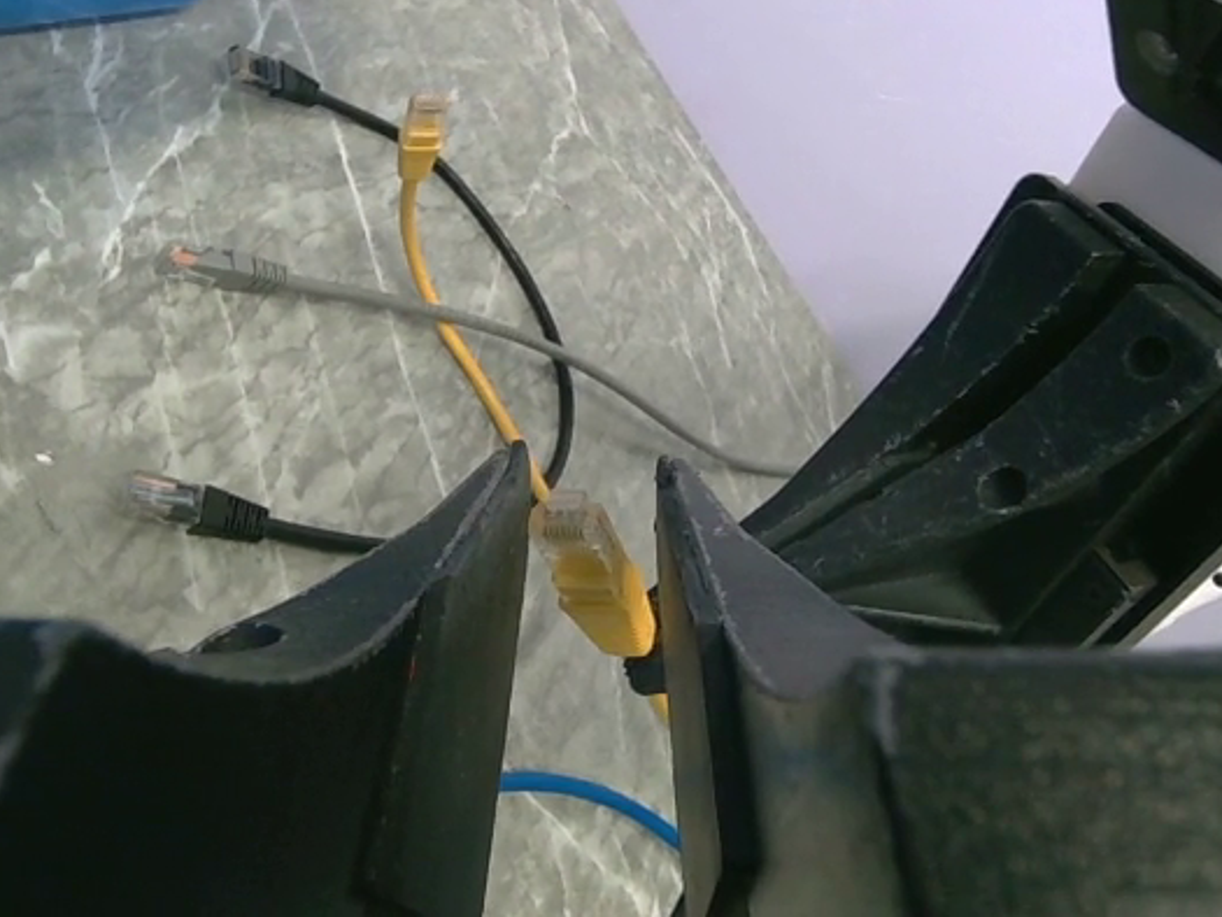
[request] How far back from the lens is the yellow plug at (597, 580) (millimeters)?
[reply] Somewhere near 154 mm.
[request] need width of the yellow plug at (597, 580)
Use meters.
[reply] I'd estimate 0.014 m.
